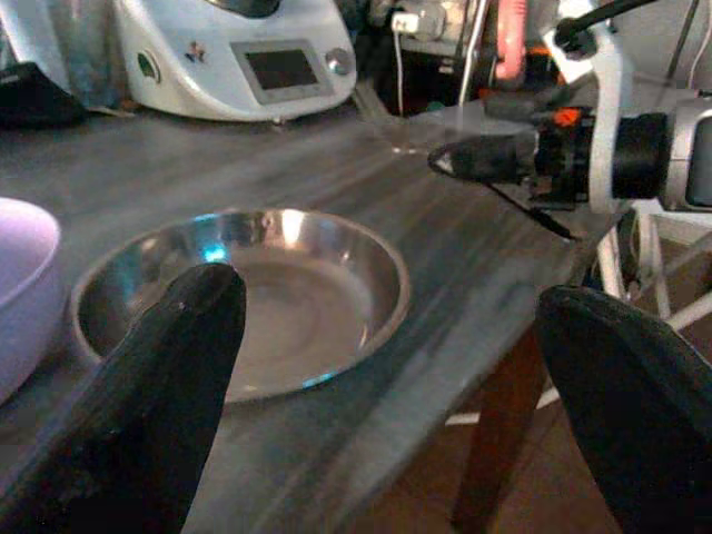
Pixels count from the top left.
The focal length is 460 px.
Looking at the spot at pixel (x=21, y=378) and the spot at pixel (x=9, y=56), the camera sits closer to the spot at pixel (x=21, y=378).
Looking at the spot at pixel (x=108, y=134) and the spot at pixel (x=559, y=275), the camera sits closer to the spot at pixel (x=559, y=275).
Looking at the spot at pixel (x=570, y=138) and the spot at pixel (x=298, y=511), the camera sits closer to the spot at pixel (x=298, y=511).
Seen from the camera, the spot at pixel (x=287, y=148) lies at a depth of 494 mm.
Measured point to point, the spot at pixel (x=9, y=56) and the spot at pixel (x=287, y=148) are 339 mm apart.
